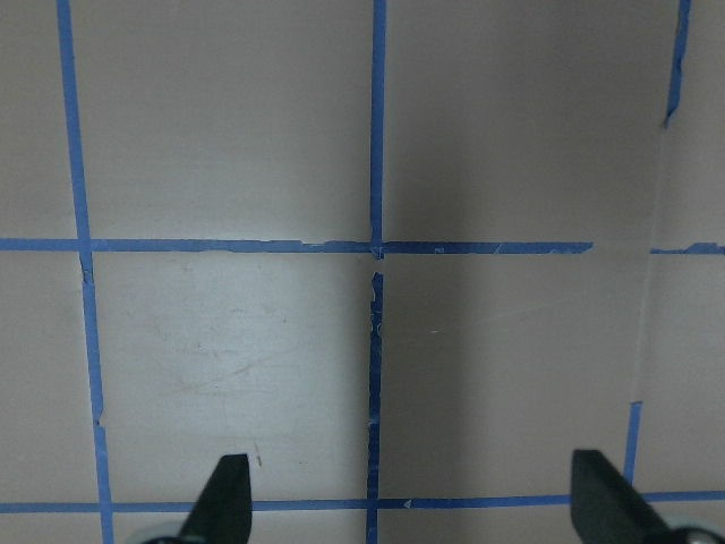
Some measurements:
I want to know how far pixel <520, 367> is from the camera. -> 47.0 cm
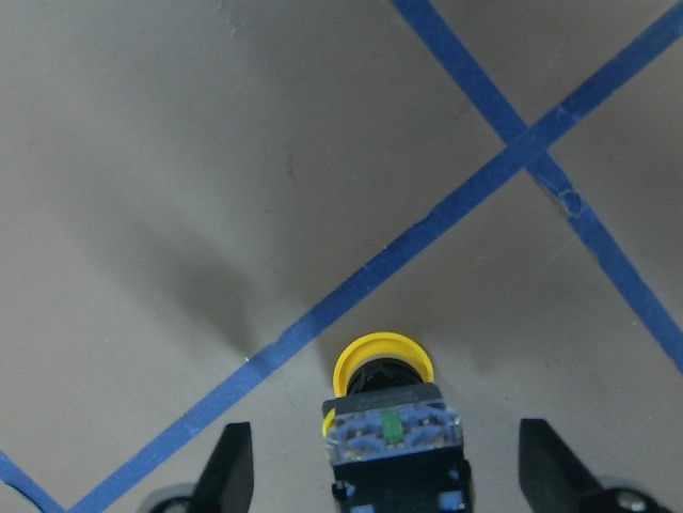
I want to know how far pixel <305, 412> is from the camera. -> 20.0 cm
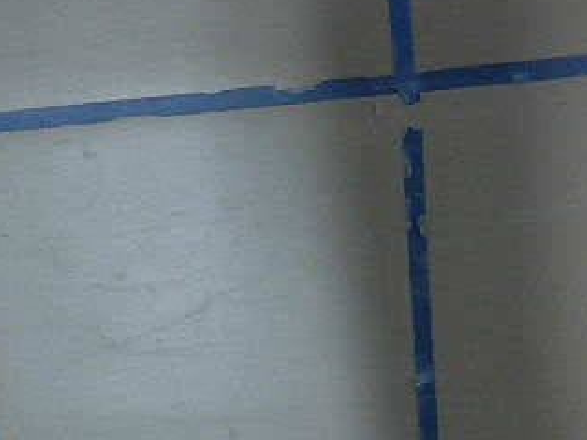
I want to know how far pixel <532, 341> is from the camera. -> 45.3 cm
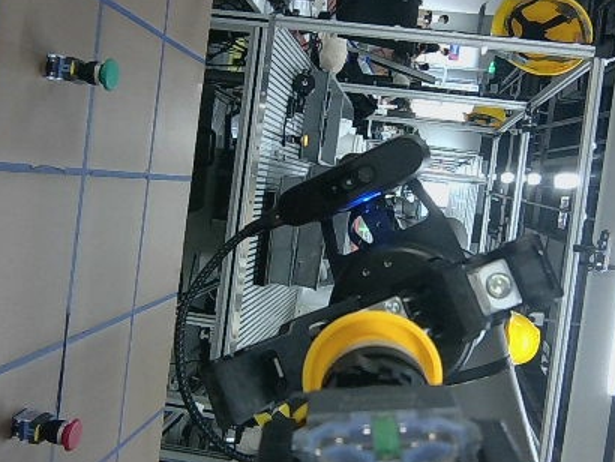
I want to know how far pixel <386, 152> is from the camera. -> 35.1 cm
